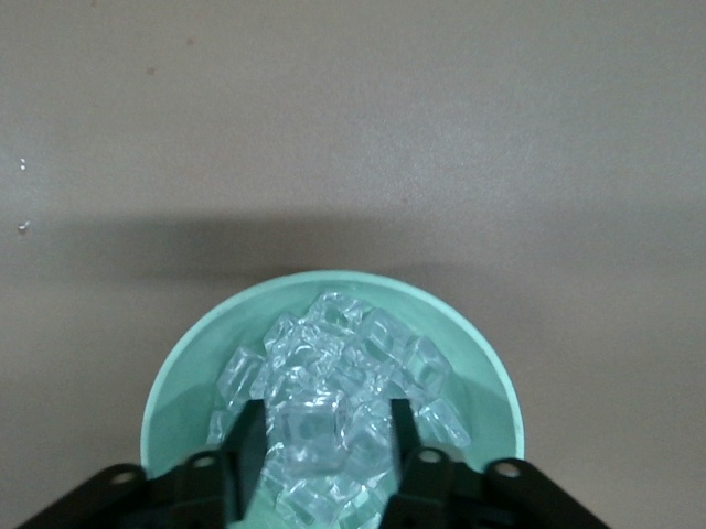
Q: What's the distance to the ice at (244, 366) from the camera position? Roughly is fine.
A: The camera is 7 inches from the ice at (244, 366).
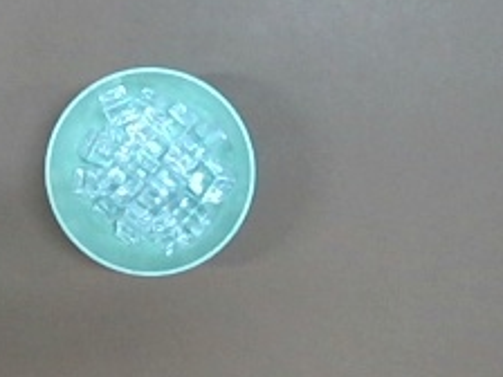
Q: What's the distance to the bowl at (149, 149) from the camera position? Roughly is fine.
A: The camera is 23 inches from the bowl at (149, 149).
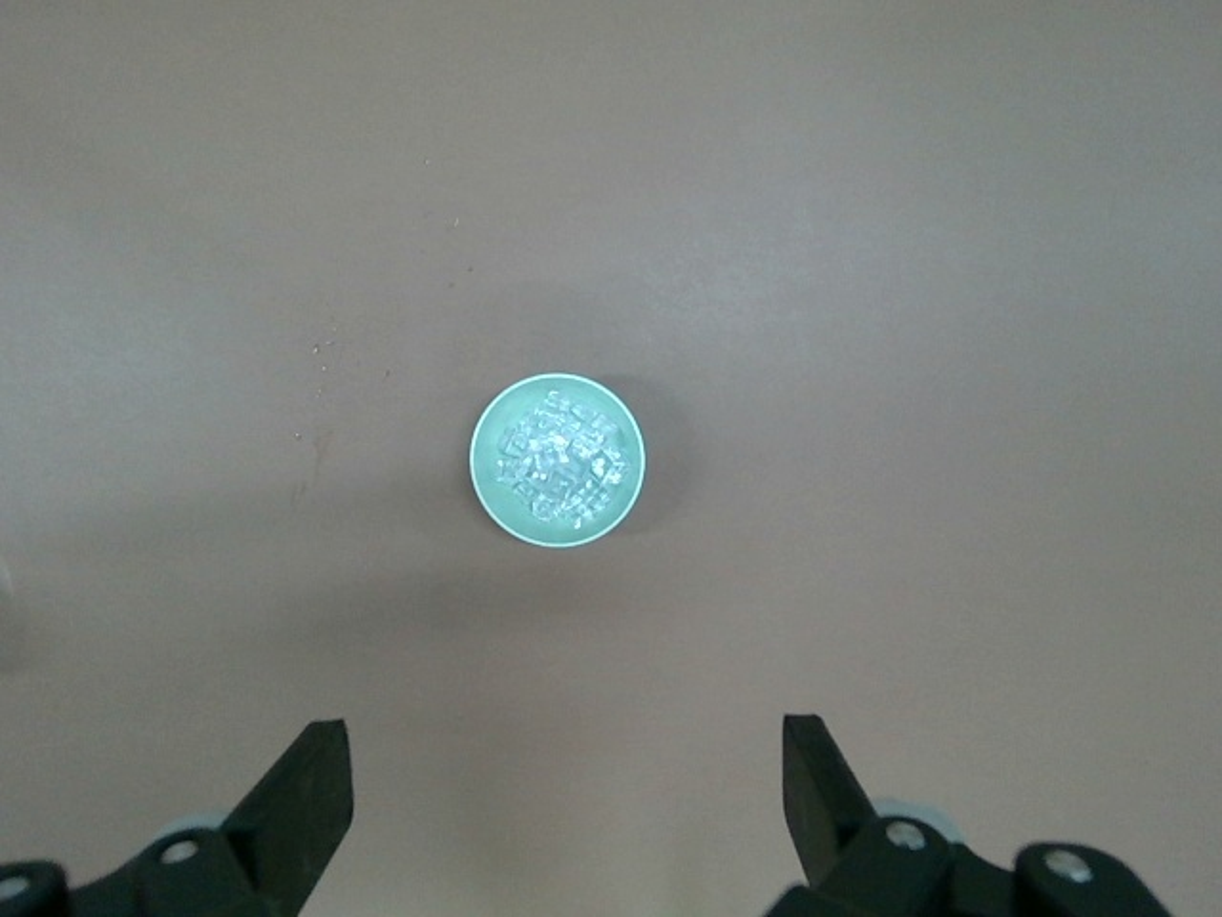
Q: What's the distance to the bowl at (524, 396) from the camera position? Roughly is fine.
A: The camera is 23 inches from the bowl at (524, 396).
